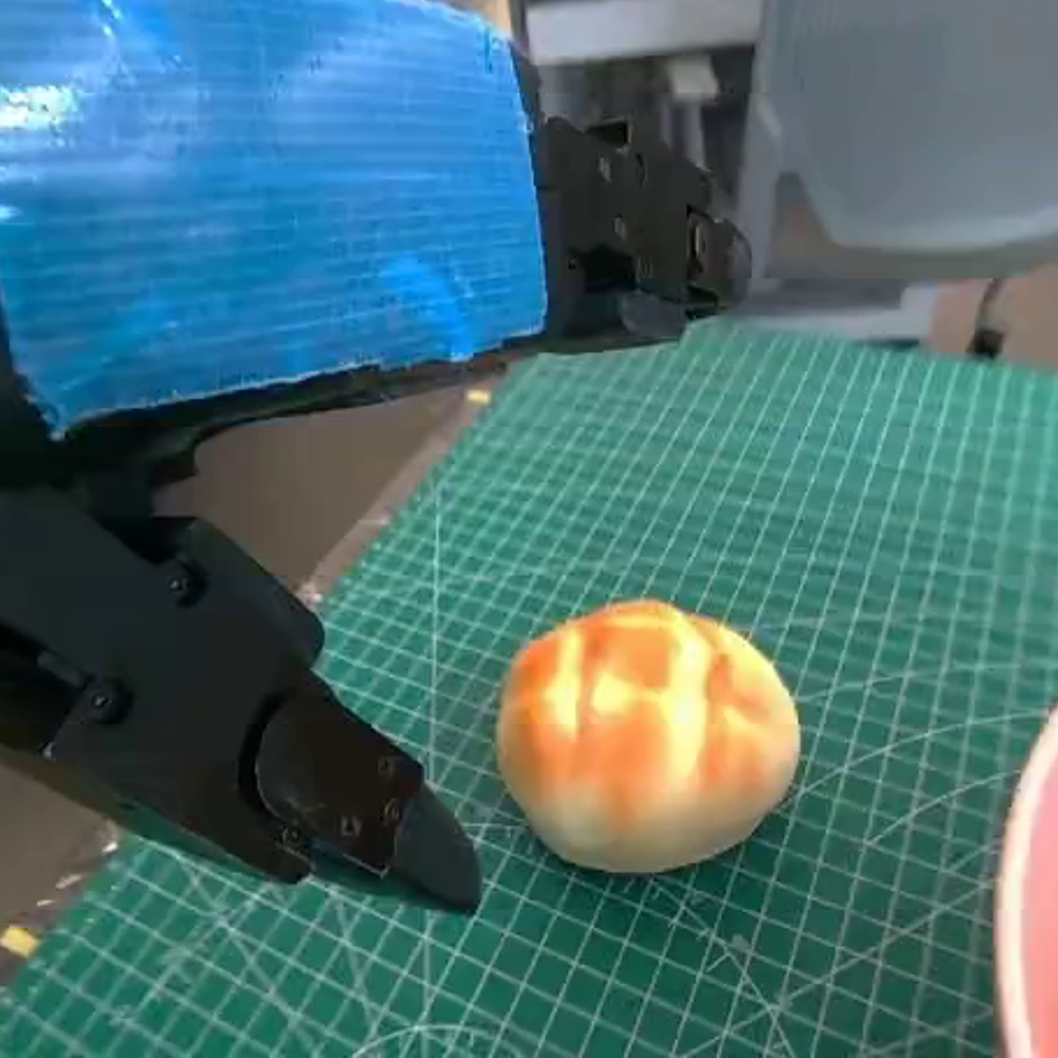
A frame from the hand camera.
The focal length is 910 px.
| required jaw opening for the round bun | 7 centimeters |
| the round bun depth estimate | 21 centimeters |
